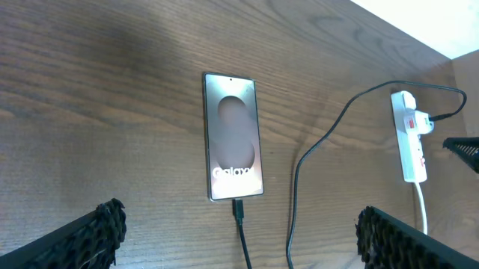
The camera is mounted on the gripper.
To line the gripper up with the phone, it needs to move 12 mm left.
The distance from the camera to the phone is 325 mm.
